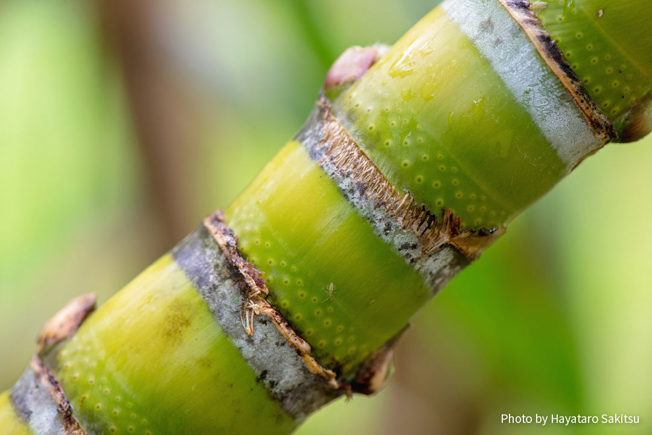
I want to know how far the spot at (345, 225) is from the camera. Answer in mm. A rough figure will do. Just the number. 136
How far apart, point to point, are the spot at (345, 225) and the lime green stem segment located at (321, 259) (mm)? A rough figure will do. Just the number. 7
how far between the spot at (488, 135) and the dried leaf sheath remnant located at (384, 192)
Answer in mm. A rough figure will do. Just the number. 19
